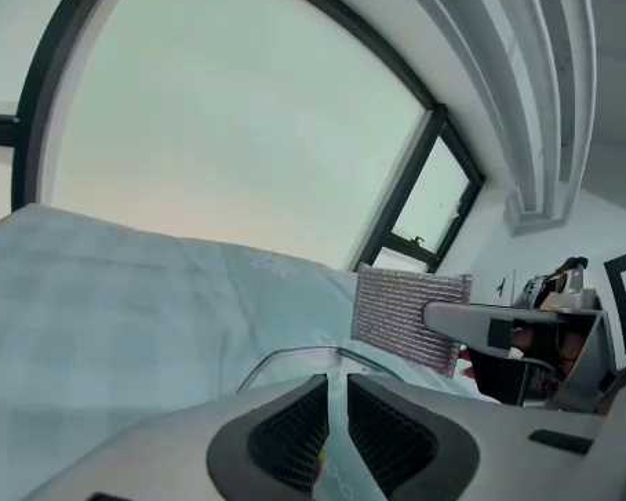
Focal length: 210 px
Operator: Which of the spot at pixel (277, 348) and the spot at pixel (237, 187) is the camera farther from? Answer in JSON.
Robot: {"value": "spot at pixel (237, 187)"}
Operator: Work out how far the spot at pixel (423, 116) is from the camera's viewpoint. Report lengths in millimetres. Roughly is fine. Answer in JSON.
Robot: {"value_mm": 1035}
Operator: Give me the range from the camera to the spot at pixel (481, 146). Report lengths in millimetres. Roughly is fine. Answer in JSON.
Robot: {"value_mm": 1085}
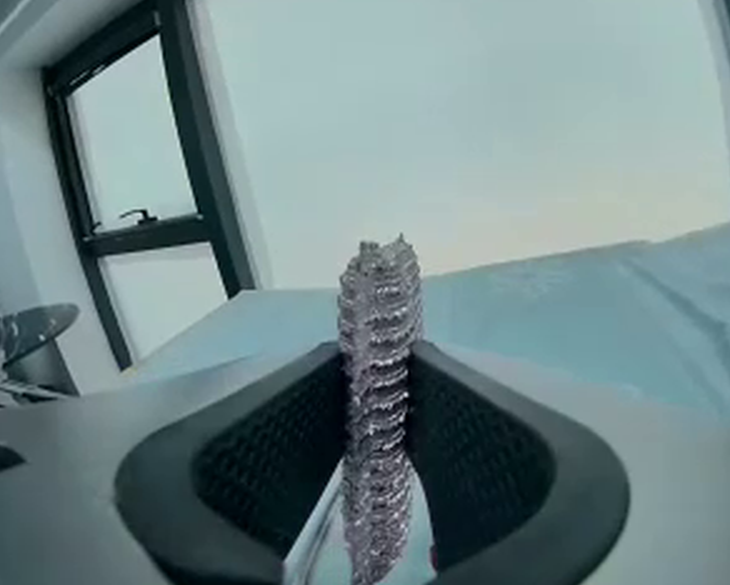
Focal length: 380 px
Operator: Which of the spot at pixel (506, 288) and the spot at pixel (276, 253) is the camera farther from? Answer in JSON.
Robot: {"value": "spot at pixel (276, 253)"}
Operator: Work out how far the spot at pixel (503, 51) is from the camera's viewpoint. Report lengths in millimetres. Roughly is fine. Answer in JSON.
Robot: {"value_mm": 811}
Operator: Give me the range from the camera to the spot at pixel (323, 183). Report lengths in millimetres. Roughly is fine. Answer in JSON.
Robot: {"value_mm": 1155}
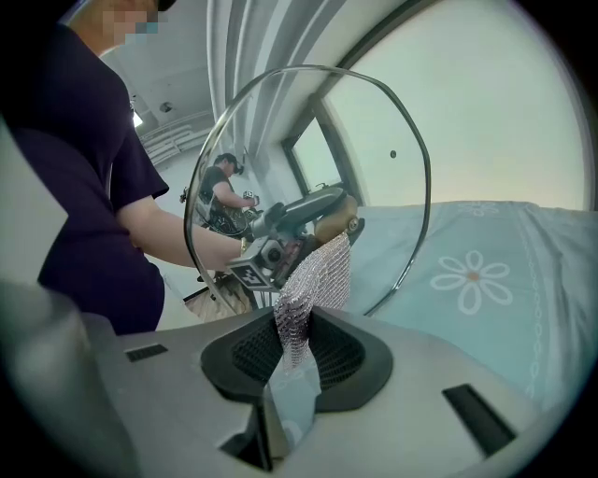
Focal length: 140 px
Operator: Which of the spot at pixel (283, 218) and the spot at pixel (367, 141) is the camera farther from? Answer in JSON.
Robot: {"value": "spot at pixel (367, 141)"}
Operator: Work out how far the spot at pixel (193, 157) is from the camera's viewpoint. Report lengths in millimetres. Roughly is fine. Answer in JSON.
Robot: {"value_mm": 2110}
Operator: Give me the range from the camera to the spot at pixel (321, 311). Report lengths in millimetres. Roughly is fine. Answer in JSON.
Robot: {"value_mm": 88}
